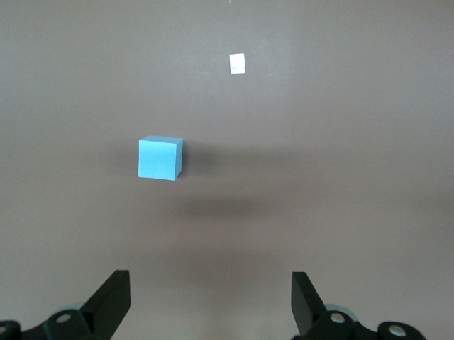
State the lateral offset of the blue block with respect to the gripper tips. No need to be exact. Reply in plain English. Close to 10 cm left.
Guess how far the blue block is from the lens. No need to be exact. Reply in plain English. Somewhere near 43 cm.
